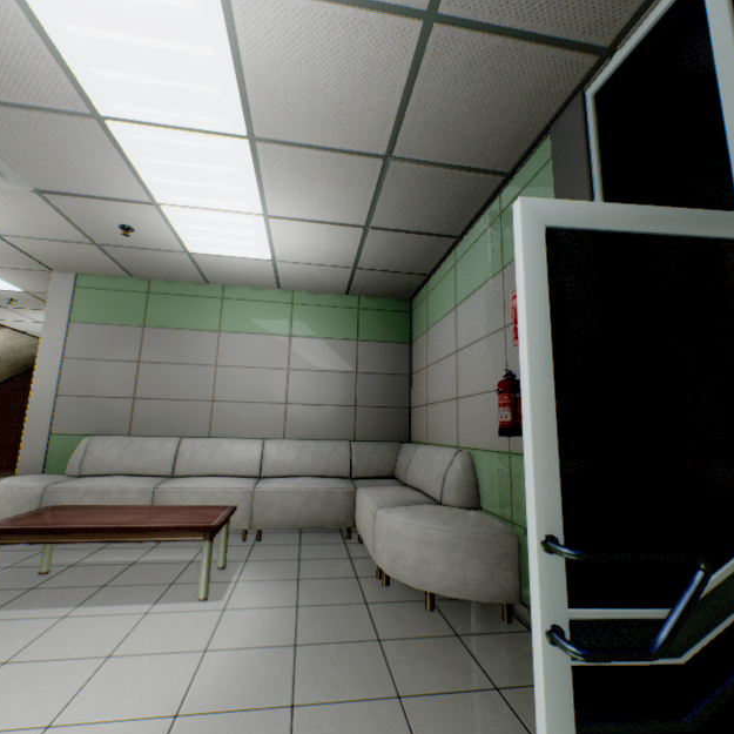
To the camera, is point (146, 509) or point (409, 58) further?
point (146, 509)

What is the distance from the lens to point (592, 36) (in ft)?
6.36

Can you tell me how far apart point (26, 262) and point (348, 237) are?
429 cm

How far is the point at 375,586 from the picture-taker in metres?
3.08

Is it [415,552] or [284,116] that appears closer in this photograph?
[284,116]

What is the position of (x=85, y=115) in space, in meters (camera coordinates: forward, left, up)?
(2.54, 1.91, 1.70)

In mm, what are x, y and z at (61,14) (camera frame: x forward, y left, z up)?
(1904, 1549, 1791)

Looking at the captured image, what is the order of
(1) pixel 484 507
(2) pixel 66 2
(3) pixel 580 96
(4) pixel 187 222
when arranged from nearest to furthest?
1. (2) pixel 66 2
2. (3) pixel 580 96
3. (1) pixel 484 507
4. (4) pixel 187 222

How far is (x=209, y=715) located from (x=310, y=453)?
345 centimetres

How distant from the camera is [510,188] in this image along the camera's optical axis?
3069 millimetres

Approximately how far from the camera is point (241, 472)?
486 cm

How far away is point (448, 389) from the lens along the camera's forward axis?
13.8 ft

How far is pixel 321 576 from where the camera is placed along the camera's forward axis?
10.7 ft

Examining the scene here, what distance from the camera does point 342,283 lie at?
530 cm

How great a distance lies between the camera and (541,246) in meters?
1.15

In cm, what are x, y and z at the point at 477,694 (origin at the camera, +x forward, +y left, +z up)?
(183, -54, -159)

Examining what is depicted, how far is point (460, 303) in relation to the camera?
13.0 feet

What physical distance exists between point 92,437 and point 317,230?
3.87 meters

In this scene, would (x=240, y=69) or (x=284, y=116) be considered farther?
(x=284, y=116)

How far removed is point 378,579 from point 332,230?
3337 millimetres

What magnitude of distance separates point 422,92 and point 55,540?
3.88 metres

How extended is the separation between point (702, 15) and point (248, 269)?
447 cm

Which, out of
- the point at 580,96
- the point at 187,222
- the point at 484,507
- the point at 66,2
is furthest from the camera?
the point at 187,222
